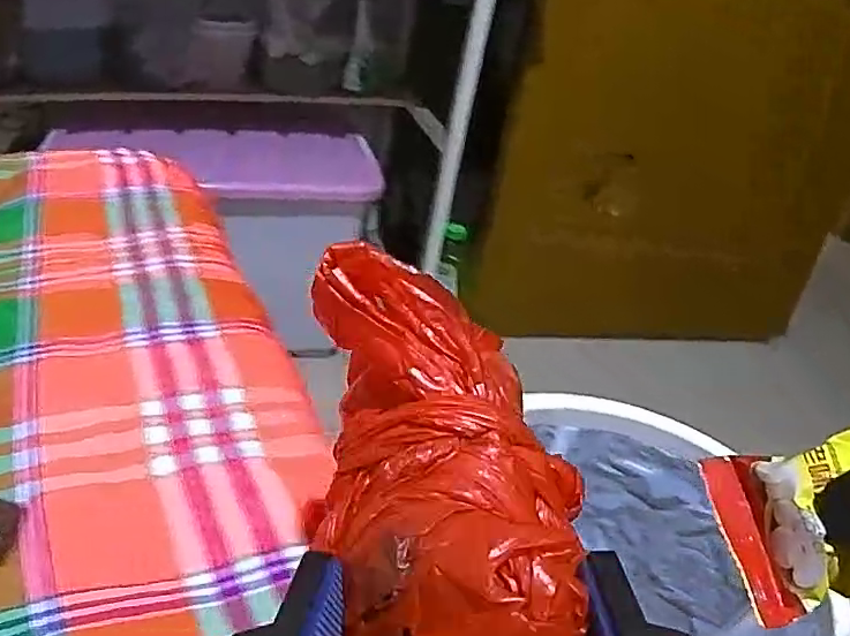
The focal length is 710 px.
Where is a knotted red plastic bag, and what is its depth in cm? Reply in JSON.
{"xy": [449, 513], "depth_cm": 11.5}
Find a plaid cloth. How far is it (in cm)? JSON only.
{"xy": [45, 331], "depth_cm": 28.3}
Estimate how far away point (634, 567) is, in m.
0.442
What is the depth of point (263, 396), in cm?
27.9
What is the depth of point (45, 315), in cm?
29.2
